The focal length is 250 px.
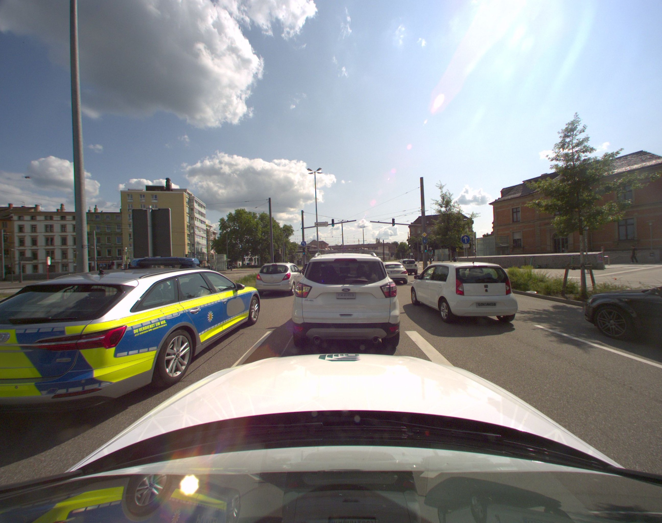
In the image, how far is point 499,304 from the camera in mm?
5603

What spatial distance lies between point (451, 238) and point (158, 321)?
19.4 meters

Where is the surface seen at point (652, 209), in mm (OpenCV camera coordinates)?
(36769, -5786, 28729)

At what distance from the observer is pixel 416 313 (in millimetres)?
7012

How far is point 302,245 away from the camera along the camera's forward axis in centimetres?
2799

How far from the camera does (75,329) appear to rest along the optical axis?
2.24 metres

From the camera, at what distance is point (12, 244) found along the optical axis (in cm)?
6266

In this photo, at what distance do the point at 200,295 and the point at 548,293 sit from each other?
1175 cm

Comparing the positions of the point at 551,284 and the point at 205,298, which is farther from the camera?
the point at 551,284

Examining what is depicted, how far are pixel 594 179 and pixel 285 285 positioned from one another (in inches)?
463

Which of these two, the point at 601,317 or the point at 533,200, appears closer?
the point at 601,317

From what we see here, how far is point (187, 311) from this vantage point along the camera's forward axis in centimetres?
357

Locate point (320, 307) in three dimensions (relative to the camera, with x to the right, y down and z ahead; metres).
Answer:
(-0.23, 0.70, 3.69)

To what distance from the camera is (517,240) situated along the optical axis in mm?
46422

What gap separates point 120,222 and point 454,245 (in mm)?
83848

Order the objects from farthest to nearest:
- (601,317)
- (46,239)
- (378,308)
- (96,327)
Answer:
(46,239), (601,317), (378,308), (96,327)

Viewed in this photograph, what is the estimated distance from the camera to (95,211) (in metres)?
71.4

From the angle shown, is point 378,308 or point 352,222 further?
point 352,222

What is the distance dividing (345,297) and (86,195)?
674cm

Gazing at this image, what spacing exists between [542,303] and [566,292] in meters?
2.44

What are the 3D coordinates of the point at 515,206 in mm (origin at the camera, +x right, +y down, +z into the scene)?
(30552, -8911, 42211)

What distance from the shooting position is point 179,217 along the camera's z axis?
70796mm

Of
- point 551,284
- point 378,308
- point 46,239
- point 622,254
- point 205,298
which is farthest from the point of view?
point 46,239
